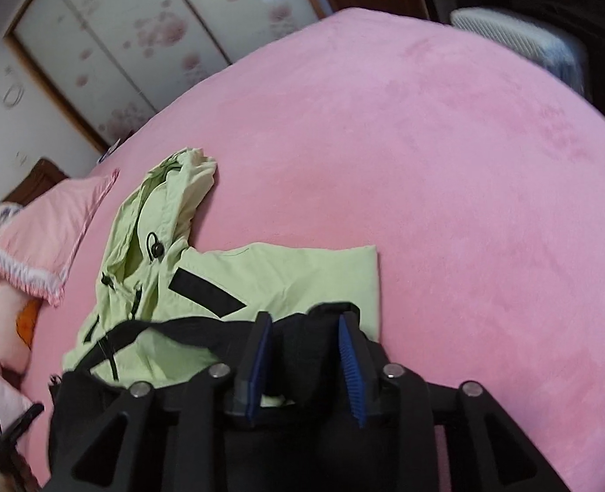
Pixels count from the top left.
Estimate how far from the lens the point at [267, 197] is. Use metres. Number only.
0.291
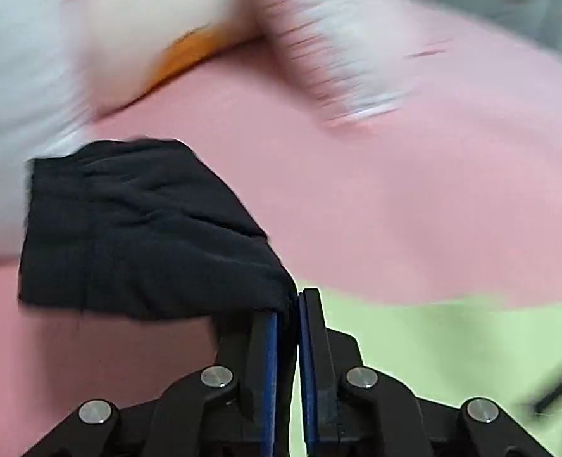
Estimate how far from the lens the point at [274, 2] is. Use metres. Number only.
0.465
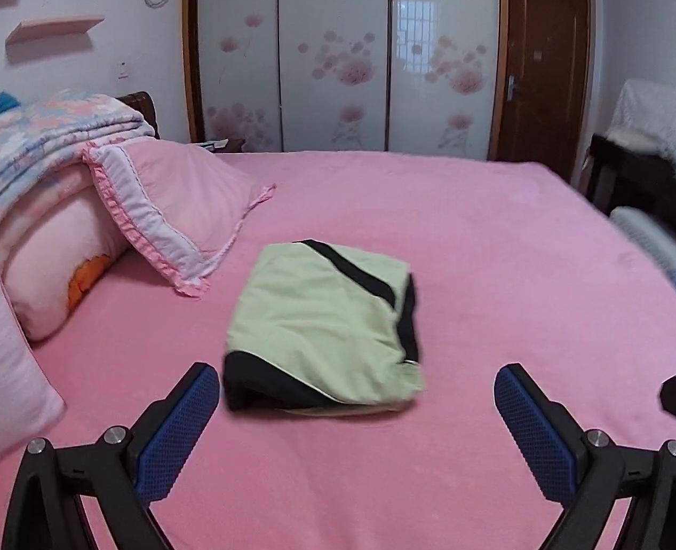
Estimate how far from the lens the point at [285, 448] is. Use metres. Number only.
0.359
